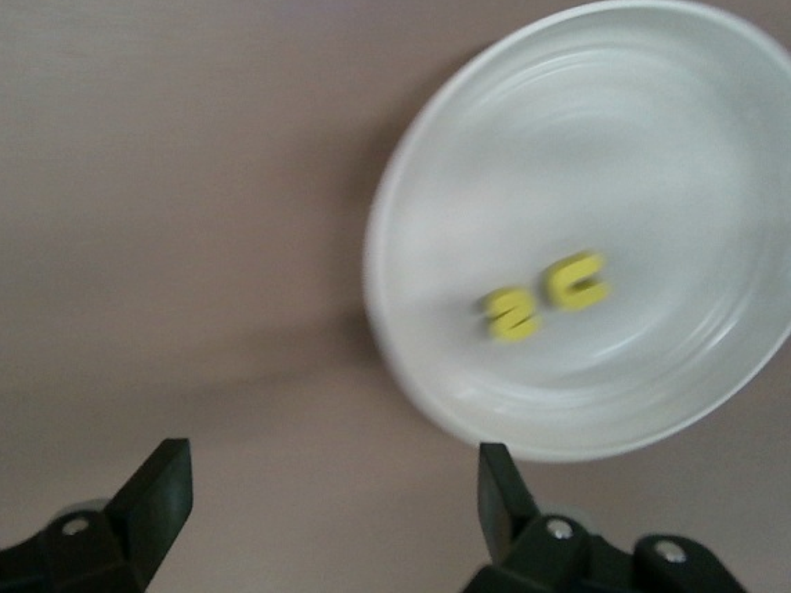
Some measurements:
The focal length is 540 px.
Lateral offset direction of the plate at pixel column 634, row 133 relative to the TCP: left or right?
Right.
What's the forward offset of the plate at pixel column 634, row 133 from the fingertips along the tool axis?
About 7.5 centimeters.
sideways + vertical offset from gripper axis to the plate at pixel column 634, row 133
12.2 centimeters to the right; 10.7 centimeters up.
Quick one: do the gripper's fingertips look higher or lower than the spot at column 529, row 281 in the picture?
Lower.
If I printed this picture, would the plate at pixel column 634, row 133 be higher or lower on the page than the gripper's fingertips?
Higher.
